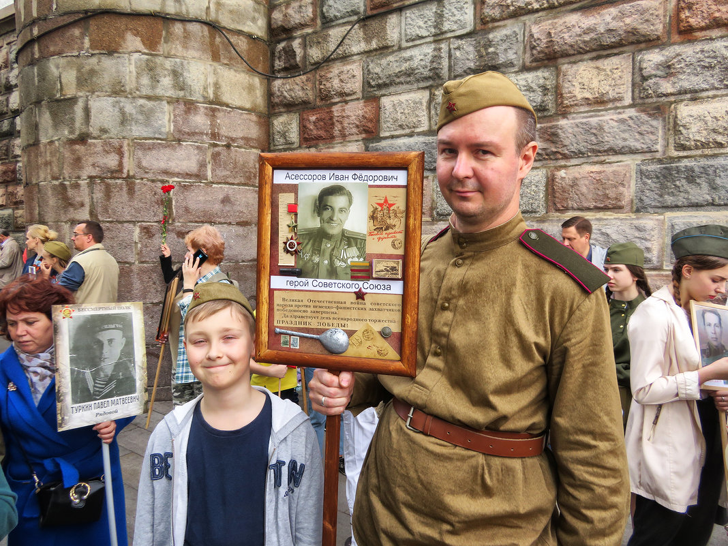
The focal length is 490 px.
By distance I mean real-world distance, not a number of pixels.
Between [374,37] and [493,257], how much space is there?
3972mm

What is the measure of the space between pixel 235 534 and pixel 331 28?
4.82 meters

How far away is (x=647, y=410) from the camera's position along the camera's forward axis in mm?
2498

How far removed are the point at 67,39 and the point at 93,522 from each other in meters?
4.94

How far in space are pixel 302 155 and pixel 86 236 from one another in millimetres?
4316

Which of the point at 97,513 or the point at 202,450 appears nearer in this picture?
the point at 202,450

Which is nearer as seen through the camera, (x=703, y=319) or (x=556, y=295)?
(x=556, y=295)

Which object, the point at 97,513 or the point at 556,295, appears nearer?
the point at 556,295

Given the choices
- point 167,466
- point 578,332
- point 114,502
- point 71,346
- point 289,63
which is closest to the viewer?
point 578,332

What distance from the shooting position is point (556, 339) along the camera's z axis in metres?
1.36

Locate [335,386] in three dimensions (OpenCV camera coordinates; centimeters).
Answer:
(-8, 33, 144)

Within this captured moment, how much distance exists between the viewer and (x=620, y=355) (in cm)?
311

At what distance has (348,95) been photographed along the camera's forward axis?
16.4 ft

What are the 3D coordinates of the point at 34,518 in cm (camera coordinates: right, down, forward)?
(-138, 102, 205)

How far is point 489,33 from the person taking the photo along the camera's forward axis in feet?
13.5

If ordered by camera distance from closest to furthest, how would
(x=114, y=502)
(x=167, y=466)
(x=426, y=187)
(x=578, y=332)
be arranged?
(x=578, y=332)
(x=167, y=466)
(x=114, y=502)
(x=426, y=187)

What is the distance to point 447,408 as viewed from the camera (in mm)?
1406

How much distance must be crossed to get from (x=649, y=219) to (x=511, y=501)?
3.00 meters

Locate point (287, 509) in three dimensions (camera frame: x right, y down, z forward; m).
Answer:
(-0.26, 0.80, 1.66)

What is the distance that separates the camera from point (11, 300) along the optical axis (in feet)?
6.93

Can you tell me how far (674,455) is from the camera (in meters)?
2.39

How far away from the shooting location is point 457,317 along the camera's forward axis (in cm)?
148

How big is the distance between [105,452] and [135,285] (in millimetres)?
3460
